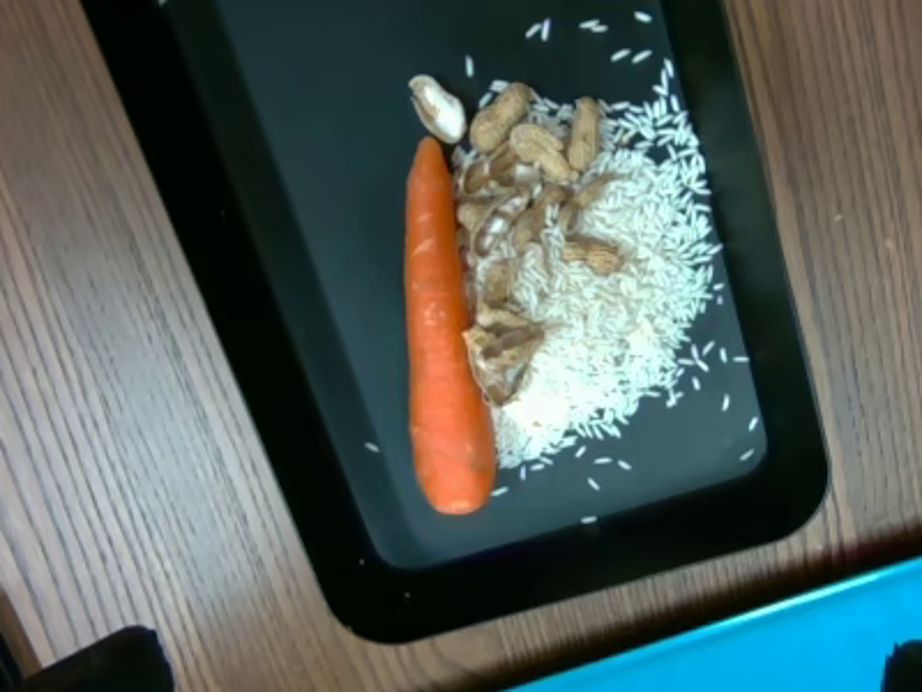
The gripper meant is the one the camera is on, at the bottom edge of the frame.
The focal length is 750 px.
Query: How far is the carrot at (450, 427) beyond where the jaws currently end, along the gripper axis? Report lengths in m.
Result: 0.166 meters
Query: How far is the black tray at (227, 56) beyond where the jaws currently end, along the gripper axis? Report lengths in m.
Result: 0.223 meters
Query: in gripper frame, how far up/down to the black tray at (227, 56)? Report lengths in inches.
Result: 2.6 inches up
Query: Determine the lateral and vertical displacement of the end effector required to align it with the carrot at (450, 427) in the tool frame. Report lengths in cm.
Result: 2.8 centimeters left and 5.3 centimeters down
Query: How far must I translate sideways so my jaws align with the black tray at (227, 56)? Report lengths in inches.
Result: 4.3 inches left
